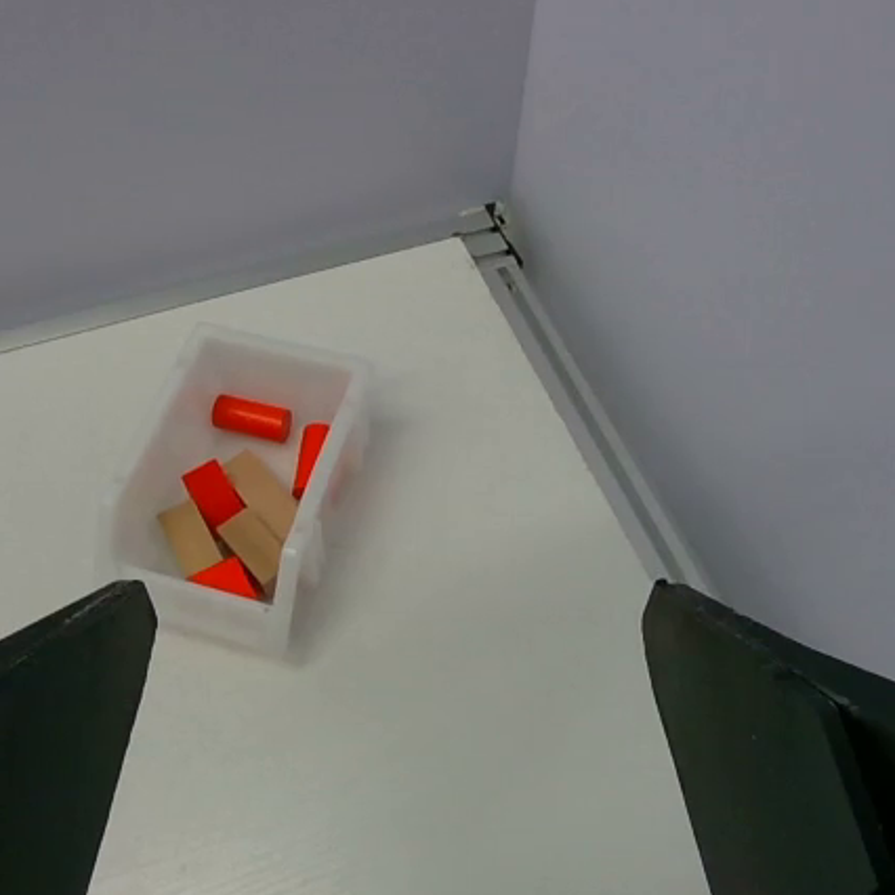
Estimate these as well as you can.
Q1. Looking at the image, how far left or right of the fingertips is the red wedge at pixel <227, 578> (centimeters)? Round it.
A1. 10 cm left, approximately.

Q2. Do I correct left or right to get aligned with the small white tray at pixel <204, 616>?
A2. Looks like left.

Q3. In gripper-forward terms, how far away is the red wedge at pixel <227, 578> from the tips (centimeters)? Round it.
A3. 20 cm or so.

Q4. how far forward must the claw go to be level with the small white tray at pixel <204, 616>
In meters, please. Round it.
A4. Something like 0.18 m.

